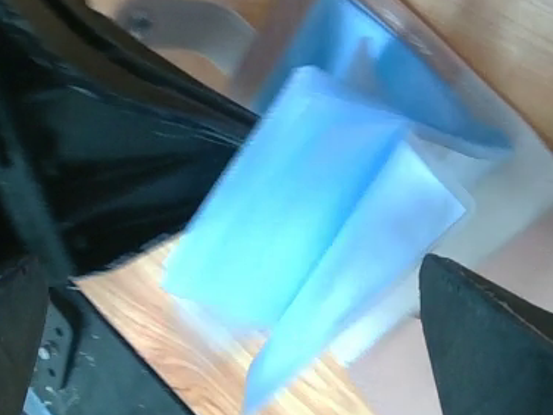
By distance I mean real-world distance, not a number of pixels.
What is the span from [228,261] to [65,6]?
8.1 cm

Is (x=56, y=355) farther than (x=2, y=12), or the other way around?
(x=56, y=355)

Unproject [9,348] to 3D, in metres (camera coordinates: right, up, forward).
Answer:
(-0.053, -0.028, 0.122)

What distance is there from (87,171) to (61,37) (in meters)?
0.042

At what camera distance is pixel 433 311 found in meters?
0.141

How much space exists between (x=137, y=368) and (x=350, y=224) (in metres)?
0.214

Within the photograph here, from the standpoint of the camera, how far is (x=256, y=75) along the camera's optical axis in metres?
0.219

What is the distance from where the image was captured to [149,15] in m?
0.202

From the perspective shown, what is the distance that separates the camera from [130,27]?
200 millimetres

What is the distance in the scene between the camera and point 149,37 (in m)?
0.211

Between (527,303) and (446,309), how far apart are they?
0.022m

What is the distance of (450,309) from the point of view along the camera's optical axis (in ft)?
0.425

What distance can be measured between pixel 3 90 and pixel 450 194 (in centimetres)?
10.2

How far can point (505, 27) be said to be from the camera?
0.164 m

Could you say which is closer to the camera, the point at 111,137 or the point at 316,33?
the point at 111,137

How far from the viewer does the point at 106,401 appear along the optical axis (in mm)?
362

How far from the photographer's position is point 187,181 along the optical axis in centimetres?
18.7

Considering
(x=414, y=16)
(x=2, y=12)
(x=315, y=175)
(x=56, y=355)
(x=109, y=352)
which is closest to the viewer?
(x=2, y=12)

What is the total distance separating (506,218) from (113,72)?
114mm

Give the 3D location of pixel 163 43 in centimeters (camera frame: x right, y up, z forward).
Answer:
(-3.9, 5.7, 21.4)

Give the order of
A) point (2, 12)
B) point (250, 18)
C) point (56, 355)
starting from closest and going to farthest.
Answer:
1. point (2, 12)
2. point (250, 18)
3. point (56, 355)

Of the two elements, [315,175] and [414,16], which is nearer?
[315,175]

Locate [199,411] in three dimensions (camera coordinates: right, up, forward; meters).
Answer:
(-0.039, -0.100, 0.311)
